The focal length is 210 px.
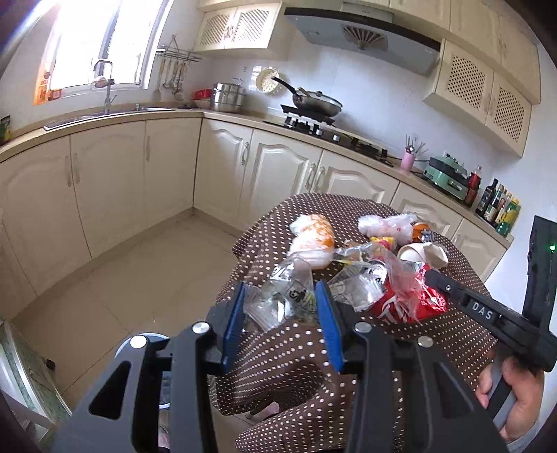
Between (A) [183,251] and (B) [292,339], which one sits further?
(A) [183,251]

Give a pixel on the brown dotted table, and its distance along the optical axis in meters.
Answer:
[313,355], 0.175 meters

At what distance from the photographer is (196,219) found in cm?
154.2

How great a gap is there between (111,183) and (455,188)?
1763 mm

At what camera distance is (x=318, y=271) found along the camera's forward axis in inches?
10.62

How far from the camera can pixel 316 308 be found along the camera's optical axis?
4.78 inches

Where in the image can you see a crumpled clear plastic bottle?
[278, 299]

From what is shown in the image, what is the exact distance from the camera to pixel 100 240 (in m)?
0.85

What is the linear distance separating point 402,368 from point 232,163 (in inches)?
51.61

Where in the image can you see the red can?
(390, 306)

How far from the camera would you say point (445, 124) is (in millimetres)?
1022

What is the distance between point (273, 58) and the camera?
1286 millimetres

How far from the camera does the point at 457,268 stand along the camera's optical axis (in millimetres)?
389

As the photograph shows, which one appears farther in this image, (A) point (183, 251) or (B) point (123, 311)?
(A) point (183, 251)

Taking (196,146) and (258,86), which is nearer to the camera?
(196,146)

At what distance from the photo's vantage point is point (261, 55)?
1.25 metres

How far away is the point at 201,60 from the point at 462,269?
223.0cm

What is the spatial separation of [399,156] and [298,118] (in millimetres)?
752

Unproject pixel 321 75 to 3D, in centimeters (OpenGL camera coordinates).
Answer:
(30.6, 116.3, -126.1)

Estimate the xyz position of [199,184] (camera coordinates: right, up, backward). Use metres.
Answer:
(-0.572, 0.339, -1.416)
